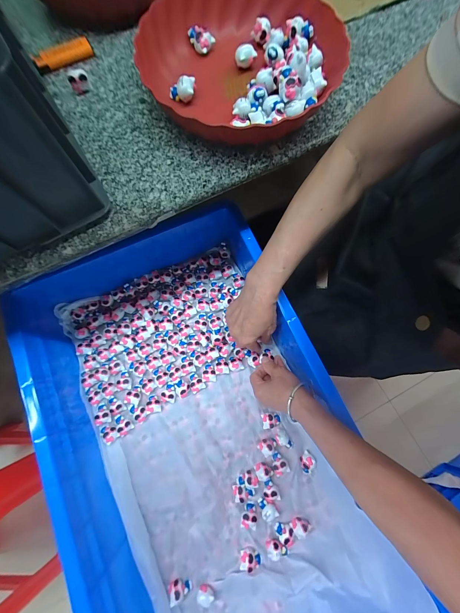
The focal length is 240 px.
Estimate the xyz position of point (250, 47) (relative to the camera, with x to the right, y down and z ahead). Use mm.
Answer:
(25, -325, 306)

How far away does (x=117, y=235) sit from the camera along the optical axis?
0.932 feet

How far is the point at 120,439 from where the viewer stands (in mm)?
429

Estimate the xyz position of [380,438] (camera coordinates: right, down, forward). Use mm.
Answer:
(551, 483, 892)

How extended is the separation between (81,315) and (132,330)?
102 mm

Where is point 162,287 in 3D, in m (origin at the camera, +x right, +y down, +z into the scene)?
(-0.135, -0.039, 0.489)

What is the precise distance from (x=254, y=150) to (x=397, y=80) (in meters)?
0.149

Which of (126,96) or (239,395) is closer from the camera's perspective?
(126,96)

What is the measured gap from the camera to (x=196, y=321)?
0.460 metres

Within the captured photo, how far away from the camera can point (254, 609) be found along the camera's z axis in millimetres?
377

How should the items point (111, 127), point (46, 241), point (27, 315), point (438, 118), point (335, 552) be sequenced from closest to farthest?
1. point (438, 118)
2. point (46, 241)
3. point (111, 127)
4. point (335, 552)
5. point (27, 315)

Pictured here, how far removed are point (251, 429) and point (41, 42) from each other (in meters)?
0.701

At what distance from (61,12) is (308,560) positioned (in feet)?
3.003

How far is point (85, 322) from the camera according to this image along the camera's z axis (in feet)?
1.561

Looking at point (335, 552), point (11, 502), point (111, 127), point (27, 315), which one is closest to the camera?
point (111, 127)

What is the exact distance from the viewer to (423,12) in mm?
361

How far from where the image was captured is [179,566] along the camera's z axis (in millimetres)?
387

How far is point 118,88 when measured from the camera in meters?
0.332

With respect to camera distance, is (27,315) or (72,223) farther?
(27,315)

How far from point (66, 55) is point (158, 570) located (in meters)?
0.782

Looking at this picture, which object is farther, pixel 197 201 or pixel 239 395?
pixel 239 395

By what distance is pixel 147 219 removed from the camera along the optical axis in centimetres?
28.7

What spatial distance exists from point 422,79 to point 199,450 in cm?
54.6
